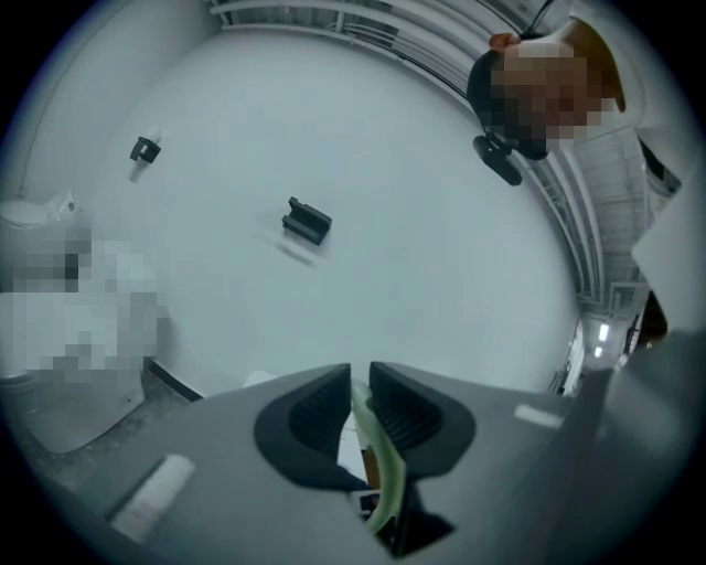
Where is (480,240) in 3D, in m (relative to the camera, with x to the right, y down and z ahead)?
(0.748, -0.253, 0.855)

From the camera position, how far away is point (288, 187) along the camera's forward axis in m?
0.626

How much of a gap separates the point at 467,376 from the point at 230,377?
1.328 m

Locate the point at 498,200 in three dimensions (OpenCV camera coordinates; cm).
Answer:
(100.9, -58.4, 90.3)

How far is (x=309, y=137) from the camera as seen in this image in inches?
24.76

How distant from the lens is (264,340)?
62.1 centimetres

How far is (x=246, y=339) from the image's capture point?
604mm

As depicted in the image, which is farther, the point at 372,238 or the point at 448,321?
the point at 448,321

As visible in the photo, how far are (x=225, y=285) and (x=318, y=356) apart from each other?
0.495 metres

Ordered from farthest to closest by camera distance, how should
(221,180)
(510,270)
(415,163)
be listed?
(510,270) → (415,163) → (221,180)

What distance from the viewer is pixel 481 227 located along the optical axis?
0.857m

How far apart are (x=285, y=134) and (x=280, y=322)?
0.877 metres

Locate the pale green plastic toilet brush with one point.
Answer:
(383, 465)

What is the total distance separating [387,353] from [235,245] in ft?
2.698

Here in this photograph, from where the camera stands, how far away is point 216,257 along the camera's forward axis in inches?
22.45

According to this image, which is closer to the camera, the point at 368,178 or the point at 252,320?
the point at 252,320

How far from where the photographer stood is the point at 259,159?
1.931 feet

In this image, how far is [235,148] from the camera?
555mm
